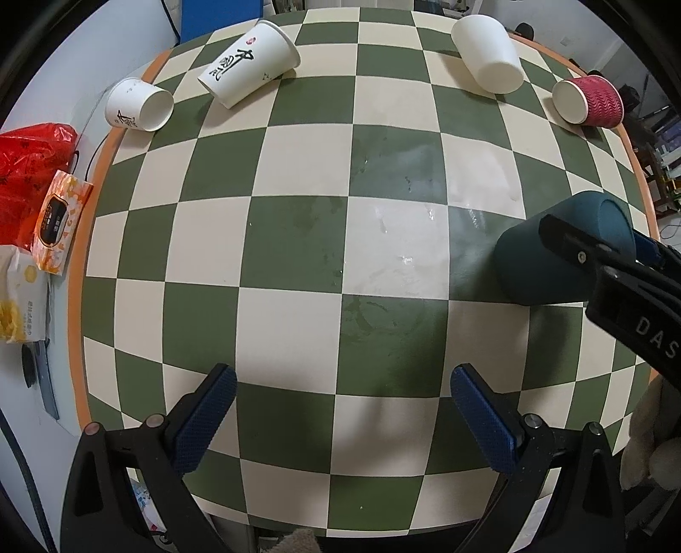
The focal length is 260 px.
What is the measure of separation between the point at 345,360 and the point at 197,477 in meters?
0.202

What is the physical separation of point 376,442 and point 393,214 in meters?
0.179

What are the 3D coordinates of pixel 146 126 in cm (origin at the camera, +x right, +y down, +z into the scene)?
(-22.9, -18.9, 19.4)

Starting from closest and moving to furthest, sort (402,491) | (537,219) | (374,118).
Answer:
1. (537,219)
2. (402,491)
3. (374,118)

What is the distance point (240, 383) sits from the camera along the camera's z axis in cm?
18.7

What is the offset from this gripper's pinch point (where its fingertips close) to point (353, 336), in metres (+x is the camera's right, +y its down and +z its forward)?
(0.008, 0.000, 0.056)

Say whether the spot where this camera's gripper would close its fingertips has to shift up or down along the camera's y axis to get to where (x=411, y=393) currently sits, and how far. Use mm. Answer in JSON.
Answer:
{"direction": "down", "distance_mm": 44}

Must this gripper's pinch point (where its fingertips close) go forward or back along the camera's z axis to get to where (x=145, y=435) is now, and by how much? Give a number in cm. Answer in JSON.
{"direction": "back", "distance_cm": 7.7}

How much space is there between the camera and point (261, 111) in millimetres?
207

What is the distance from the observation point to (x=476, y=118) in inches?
7.75

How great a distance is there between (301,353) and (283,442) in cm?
7.9

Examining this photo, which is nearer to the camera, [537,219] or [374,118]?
[537,219]

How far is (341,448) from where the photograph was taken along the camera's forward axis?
7.07 inches

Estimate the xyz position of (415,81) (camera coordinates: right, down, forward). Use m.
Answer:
(0.077, -0.219, 0.203)

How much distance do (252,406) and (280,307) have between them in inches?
3.34

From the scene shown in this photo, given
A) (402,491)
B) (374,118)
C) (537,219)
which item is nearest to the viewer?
(537,219)

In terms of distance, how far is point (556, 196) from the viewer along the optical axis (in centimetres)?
18.7

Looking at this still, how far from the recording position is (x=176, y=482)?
4.1 centimetres

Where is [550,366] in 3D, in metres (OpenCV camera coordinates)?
(0.191, 0.071, 0.175)

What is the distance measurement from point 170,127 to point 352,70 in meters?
0.218

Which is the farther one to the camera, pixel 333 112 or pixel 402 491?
pixel 333 112

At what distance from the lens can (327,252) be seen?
192 mm

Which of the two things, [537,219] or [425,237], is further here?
[425,237]

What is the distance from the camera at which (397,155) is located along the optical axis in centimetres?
19.6

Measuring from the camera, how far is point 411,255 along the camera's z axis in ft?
0.621

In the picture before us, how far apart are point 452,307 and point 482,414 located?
119 millimetres

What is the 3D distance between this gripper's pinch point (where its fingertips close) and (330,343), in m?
0.057
